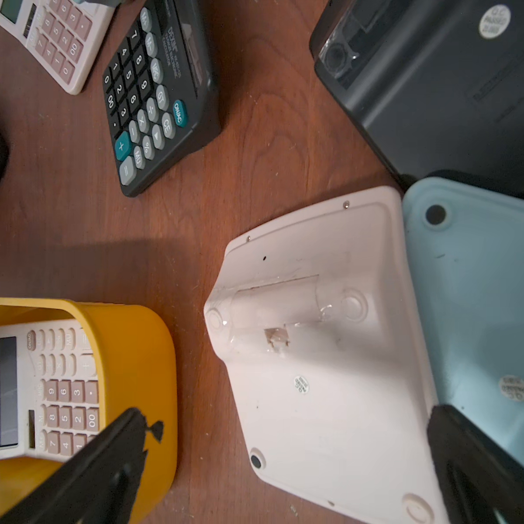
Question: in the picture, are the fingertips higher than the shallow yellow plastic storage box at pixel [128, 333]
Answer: no

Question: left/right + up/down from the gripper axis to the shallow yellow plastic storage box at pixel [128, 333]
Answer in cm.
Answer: left 10.9, then down 4.2

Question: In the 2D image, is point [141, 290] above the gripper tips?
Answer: yes

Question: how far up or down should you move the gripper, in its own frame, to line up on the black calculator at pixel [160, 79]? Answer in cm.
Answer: up 10.0

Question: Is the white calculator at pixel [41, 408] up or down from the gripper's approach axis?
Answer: down

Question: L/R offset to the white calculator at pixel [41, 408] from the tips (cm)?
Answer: left 21.0

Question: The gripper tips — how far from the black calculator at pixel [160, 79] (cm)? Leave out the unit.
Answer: 22.4

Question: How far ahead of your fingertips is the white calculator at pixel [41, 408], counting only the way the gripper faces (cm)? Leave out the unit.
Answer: 10.3

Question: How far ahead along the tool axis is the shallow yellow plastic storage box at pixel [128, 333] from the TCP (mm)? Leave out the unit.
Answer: 91

